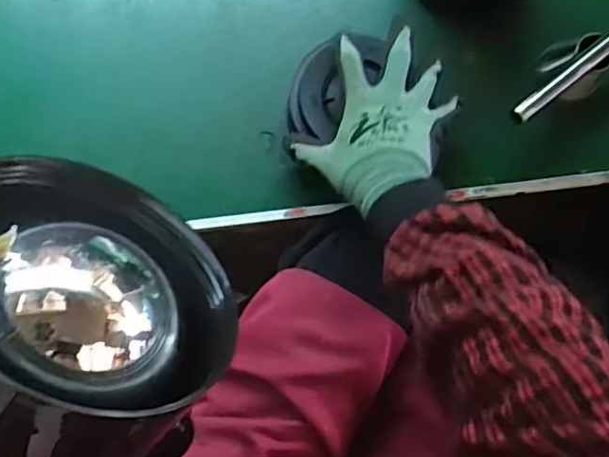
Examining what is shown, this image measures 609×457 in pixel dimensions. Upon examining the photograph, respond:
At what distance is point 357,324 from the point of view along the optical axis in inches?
20.22

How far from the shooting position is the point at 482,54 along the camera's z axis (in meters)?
0.620

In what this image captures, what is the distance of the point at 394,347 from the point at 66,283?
1.156 ft

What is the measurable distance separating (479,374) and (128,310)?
0.207 m

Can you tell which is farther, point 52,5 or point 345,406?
point 52,5

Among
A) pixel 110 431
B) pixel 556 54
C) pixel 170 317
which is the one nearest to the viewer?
pixel 110 431

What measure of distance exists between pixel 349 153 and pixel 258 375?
0.655 feet

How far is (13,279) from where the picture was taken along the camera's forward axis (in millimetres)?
257

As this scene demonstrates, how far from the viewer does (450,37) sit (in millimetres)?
633

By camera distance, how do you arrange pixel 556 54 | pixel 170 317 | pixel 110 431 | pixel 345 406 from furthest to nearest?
pixel 556 54, pixel 345 406, pixel 170 317, pixel 110 431

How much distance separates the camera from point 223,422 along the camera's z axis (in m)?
0.511

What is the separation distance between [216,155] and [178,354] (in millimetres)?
349

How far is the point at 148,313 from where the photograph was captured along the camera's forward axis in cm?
28.2

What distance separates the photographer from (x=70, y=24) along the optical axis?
0.596 meters

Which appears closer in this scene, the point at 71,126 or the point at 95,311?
the point at 95,311

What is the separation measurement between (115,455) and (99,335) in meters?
0.056

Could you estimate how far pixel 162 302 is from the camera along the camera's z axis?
0.285 m

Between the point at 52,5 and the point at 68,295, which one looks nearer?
the point at 68,295

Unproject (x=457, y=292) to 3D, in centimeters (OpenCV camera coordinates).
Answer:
(9.6, 4.0, 38.2)

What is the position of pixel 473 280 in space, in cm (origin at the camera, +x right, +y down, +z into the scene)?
(10.5, 3.2, 37.9)

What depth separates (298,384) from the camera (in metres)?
0.499

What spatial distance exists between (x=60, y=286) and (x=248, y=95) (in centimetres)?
36.9

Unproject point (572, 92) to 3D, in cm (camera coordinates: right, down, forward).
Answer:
(25.7, -13.0, 59.8)
